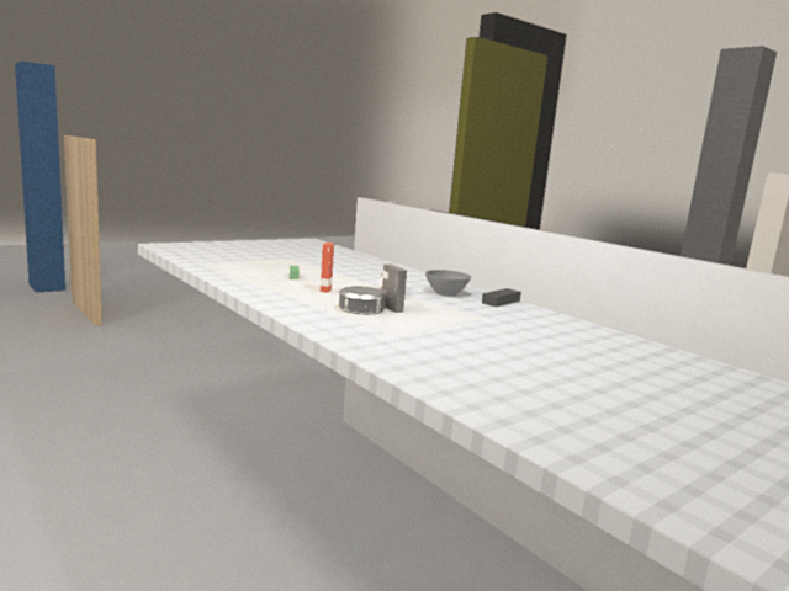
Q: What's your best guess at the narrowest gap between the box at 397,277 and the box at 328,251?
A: 0.12m
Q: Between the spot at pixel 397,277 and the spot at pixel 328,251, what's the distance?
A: 0.18m
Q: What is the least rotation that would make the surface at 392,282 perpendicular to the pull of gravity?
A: 89°
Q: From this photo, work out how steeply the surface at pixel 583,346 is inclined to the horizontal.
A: 0°
